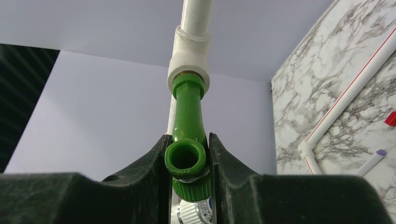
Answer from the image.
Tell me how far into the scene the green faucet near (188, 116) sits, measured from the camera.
The green faucet near (188, 116) is at a depth of 138 millimetres.
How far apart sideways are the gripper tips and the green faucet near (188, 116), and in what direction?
The left-right offset of the green faucet near (188, 116) with respect to the end effector is 2 millimetres to the left.
